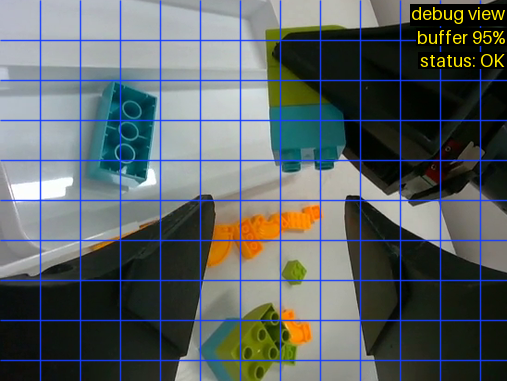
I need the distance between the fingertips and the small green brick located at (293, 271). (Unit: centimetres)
19.6 centimetres
